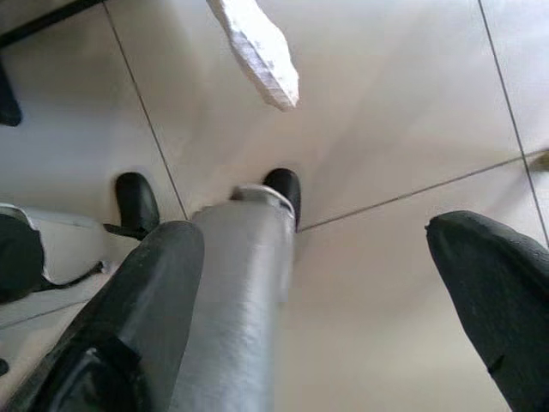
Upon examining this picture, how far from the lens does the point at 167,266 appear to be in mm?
74

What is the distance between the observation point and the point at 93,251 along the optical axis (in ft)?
1.303

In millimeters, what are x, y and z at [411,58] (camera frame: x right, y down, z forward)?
(218, -228, 552)

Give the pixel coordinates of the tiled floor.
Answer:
(377, 128)

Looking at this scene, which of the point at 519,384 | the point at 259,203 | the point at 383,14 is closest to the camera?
the point at 519,384

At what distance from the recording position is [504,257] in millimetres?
70

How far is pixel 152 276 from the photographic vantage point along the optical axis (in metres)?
0.068

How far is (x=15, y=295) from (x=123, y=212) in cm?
33.9

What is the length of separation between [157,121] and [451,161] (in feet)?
1.669

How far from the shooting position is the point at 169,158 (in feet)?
2.051

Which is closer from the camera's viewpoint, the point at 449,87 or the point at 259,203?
the point at 259,203

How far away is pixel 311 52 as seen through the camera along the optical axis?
1.848 feet

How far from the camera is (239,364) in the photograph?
118 millimetres

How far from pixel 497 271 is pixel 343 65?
549 mm

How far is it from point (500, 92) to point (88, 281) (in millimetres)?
648

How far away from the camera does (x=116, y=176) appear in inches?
25.23

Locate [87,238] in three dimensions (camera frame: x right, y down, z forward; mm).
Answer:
(-210, 40, 387)

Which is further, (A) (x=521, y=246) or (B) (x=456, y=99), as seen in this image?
(B) (x=456, y=99)
